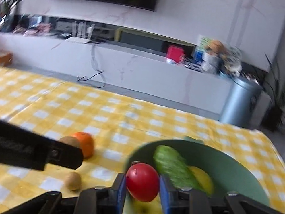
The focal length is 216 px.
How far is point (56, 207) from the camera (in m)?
0.079
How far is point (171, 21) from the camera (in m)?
1.715
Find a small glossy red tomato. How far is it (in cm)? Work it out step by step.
Location: (142, 186)
Endpoints: (142, 162), (142, 202)
Size in the image = 202 - 162 = 40 px
Actual size ≈ 2.6 cm
Depth = focal length × actual size / size in the image = 216 × 2.6 / 40 = 14.0 cm
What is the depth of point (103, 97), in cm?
58.4
